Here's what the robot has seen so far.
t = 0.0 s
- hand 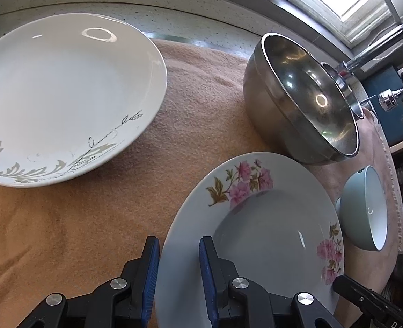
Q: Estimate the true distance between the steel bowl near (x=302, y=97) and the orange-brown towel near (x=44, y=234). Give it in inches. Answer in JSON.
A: {"value_in": 10.8}
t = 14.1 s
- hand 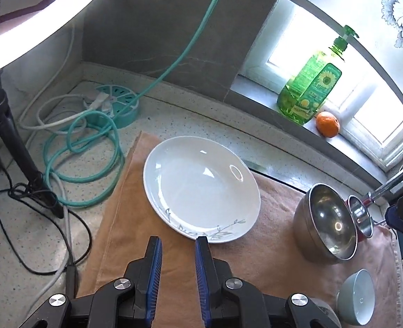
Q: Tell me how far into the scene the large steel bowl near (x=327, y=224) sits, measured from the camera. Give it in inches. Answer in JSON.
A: {"value_in": 13.4}
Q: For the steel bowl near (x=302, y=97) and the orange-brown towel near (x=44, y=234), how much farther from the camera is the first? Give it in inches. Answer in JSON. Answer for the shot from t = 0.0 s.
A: {"value_in": 4.6}
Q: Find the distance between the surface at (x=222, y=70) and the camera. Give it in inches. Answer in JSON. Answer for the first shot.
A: {"value_in": 9.2}
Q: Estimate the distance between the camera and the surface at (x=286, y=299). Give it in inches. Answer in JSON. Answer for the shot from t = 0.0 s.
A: {"value_in": 2.7}
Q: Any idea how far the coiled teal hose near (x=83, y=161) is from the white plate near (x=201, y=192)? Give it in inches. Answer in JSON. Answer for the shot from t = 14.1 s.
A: {"value_in": 8.0}
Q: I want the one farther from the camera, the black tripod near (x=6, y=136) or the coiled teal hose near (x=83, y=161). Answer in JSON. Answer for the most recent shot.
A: {"value": "coiled teal hose"}
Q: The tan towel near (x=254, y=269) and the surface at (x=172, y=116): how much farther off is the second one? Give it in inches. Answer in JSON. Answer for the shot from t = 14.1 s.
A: {"value_in": 7.6}
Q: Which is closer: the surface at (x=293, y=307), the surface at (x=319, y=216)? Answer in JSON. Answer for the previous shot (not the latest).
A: {"value": "surface at (x=293, y=307)"}
